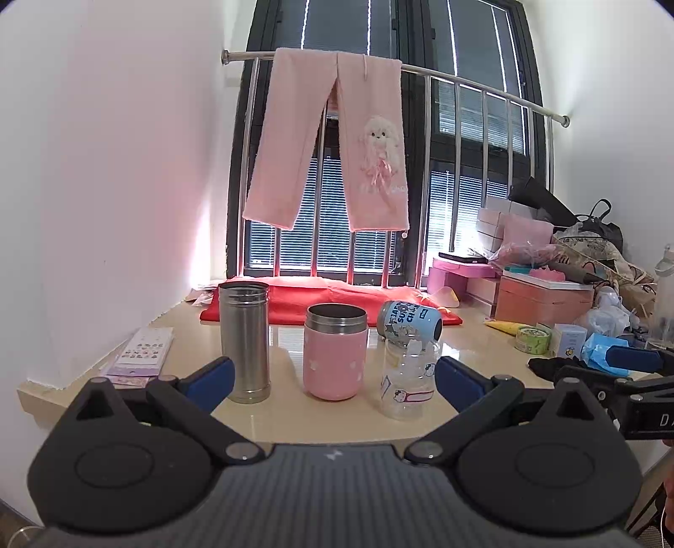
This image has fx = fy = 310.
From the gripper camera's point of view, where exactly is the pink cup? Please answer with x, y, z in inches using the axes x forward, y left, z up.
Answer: 14.5, 0.1, -3.3
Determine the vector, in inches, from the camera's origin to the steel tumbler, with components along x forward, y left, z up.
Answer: 14.0, 4.3, -2.8
